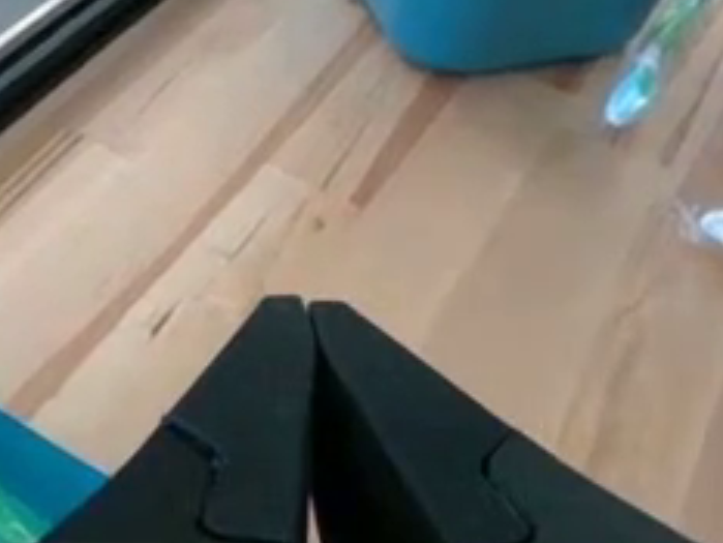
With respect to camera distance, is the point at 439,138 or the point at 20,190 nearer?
the point at 20,190

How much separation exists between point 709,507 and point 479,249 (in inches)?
4.43

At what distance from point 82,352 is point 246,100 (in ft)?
0.463

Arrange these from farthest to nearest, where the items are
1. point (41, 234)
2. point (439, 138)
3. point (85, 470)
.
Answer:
point (439, 138), point (41, 234), point (85, 470)

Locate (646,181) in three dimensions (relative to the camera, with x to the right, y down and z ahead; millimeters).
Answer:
(110, -36, 412)

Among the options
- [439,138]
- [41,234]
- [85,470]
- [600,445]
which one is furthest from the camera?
[439,138]

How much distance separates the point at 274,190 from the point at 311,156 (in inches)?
0.96

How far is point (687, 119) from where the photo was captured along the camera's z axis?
0.442 metres

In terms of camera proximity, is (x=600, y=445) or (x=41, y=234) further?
(x=41, y=234)

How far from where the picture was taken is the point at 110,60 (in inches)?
16.59

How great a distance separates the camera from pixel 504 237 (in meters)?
0.383

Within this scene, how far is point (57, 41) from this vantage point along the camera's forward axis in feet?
1.335

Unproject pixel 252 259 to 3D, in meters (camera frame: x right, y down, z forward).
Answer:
(-0.040, -0.005, 0.360)

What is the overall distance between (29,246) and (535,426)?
0.182 meters

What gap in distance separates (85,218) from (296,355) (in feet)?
0.950

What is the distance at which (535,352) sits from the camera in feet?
1.147

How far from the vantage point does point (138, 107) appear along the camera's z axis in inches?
15.91

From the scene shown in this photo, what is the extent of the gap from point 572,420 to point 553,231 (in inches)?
3.26

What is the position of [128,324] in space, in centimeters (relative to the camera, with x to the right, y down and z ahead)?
(-7.9, 1.8, 33.4)

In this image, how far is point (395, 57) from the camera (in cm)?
44.7

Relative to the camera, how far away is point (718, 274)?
15.10 inches

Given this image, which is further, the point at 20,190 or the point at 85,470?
the point at 20,190

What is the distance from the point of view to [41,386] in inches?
12.34
